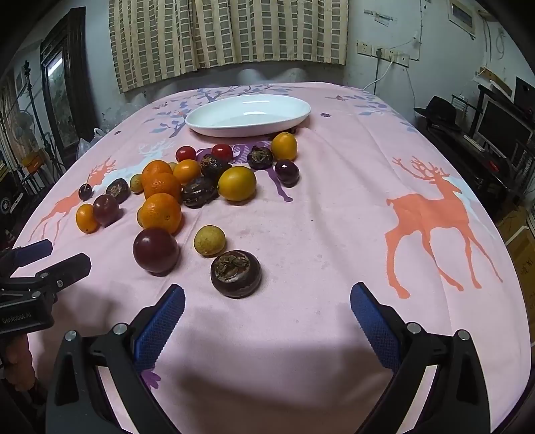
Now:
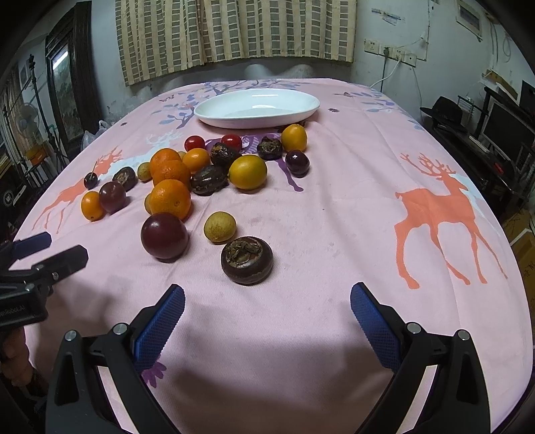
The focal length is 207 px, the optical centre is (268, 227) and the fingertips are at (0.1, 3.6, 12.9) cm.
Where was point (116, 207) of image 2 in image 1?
[110, 220]
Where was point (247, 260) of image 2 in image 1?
[235, 274]
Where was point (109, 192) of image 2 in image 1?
[102, 205]
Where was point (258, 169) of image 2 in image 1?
[247, 181]
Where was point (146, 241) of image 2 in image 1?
[138, 256]
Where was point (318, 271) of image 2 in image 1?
[306, 283]
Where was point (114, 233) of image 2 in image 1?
[108, 246]
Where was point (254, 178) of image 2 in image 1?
[243, 190]
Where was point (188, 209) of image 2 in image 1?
[178, 222]
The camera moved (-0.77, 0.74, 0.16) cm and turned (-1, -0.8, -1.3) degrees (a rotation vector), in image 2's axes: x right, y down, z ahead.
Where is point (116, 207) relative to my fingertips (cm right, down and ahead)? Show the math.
Same point in image 1: (110, 220)
Lens distortion: too large to triangulate
Depth by eye ≈ 20.3 cm
Right of the camera ≈ -18.8 cm
Down from the camera ≈ -2.5 cm
Offset = (right, down, depth) − fingertips = (-18.8, -2.5, 20.3) − (0.1, 3.6, 12.9) = (-18.9, -6.1, 7.4) cm
If I closed now, would that point be between the fingertips? no
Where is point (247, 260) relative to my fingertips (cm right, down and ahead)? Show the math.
Same point in image 1: (235, 274)
Lens distortion: too large to triangulate
Depth by eye ≈ 14.1 cm
Right of the camera = (x − centre x) × depth / focal length = (247 − 268) × 14.1 / 207 = -1.4 cm
Down from the camera = (y − centre y) × depth / focal length = (260 − 227) × 14.1 / 207 = 2.2 cm
Offset = (right, down, depth) − fingertips = (-1.4, 2.2, 14.1) − (0.1, 3.6, 12.9) = (-1.5, -1.4, 1.2) cm
If I closed now, would that point be between the fingertips? maybe
